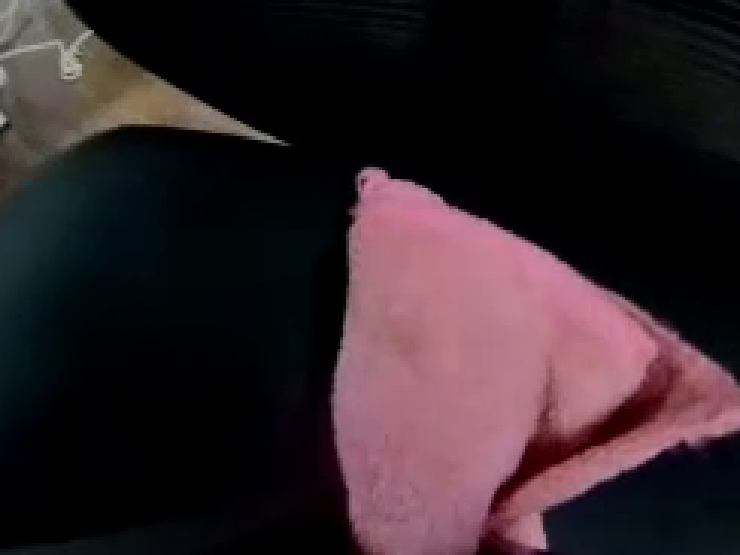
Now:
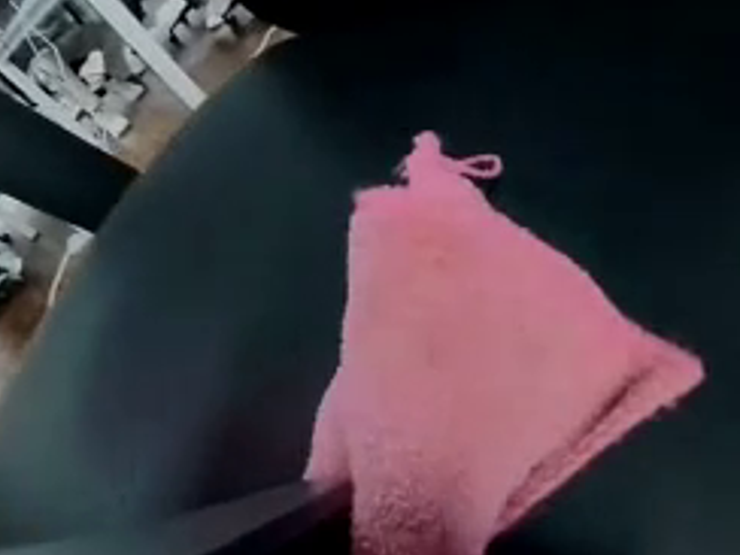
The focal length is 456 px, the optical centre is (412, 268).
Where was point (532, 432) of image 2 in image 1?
moved
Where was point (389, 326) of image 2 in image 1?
moved
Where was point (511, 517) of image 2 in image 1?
on the gripper
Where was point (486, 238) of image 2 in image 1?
moved
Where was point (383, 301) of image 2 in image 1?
moved
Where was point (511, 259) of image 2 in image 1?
moved
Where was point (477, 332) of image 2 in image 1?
moved
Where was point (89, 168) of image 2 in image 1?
out of view
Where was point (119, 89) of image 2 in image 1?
out of view
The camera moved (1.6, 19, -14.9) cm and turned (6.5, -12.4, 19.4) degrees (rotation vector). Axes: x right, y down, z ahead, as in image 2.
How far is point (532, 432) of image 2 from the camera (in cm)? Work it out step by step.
Match in image 1: it moved, so can't triangulate
Depth by eye ≈ 9.1 cm
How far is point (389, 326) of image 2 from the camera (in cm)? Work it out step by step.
Match in image 1: it moved, so can't triangulate
Depth by eye ≈ 10.1 cm
